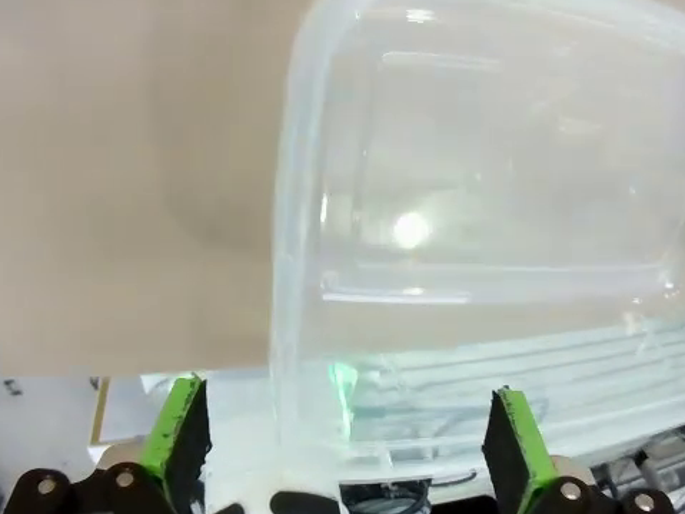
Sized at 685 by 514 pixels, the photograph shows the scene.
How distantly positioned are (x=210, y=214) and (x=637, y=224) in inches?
10.32

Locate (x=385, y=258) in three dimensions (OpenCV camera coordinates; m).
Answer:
(0.023, 0.001, 0.282)

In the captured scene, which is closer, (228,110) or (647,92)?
(228,110)

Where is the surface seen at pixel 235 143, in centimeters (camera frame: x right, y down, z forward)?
(-4.9, -5.3, 23.3)

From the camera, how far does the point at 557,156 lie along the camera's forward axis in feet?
0.868

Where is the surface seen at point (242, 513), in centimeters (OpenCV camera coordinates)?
(-7.0, 18.1, 33.2)

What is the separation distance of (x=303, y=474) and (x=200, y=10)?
0.315 meters

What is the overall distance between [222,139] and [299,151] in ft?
0.120

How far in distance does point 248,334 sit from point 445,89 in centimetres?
17.3

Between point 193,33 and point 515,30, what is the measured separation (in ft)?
0.485

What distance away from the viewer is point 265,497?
340 mm

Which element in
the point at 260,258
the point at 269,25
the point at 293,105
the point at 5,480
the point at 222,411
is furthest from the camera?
the point at 5,480

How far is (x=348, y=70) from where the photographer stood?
22.3cm

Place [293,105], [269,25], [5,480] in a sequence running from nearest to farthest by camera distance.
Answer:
[269,25]
[293,105]
[5,480]

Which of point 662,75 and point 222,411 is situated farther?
point 222,411

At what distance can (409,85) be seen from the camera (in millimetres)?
231

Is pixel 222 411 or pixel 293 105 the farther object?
pixel 222 411

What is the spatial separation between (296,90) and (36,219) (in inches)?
5.80

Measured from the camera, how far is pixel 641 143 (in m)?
0.268

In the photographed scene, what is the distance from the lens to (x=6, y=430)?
154.1 centimetres

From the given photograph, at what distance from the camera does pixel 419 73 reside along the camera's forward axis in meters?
0.228

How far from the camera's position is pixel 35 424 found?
5.070 feet

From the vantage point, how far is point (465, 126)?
247 millimetres
